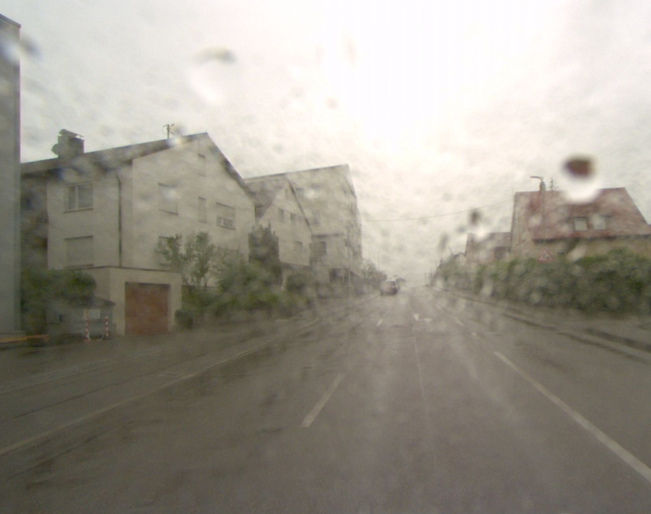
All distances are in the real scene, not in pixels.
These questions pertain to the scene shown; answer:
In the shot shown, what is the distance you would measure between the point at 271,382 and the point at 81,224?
2026 cm

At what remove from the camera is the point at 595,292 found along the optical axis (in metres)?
17.7

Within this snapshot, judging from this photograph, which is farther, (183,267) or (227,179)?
(227,179)

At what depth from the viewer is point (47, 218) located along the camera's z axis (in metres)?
26.5

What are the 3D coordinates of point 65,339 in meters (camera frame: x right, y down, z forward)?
(-7.95, 2.69, 16.44)

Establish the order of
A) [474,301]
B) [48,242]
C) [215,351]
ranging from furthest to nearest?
[474,301] → [48,242] → [215,351]

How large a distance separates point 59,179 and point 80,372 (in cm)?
1867

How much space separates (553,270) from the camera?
1964 cm

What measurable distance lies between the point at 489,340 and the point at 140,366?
831 cm

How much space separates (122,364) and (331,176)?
4877 centimetres

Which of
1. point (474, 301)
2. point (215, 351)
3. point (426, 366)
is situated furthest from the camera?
point (474, 301)

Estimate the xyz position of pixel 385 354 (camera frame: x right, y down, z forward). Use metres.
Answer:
(1.47, 2.29, 10.77)

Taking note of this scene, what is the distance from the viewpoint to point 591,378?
670 centimetres

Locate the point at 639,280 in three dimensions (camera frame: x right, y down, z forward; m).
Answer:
(12.62, 0.93, 16.73)

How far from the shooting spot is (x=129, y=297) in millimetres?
20586

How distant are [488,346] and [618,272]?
404 inches

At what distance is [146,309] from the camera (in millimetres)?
21251

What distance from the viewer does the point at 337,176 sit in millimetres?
58257

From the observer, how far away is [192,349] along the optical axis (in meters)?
13.8

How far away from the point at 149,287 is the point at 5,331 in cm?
534

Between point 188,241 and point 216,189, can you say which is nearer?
point 188,241

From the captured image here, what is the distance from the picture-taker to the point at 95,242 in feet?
82.3

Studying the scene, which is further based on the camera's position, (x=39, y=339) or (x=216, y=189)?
(x=216, y=189)
